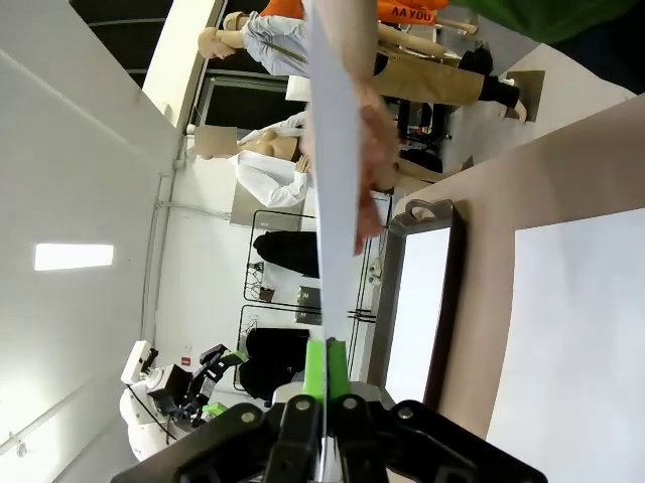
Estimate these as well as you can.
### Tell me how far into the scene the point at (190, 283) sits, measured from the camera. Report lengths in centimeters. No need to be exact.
It's roughly 440 cm from the lens.

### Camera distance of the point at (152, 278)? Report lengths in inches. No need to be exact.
I'd estimate 163 in.

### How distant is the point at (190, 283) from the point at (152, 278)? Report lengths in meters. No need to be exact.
Around 0.50 m.

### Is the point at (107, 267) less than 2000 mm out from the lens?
No

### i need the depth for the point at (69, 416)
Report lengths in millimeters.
The depth is 2393 mm.

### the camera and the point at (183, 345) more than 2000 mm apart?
Yes

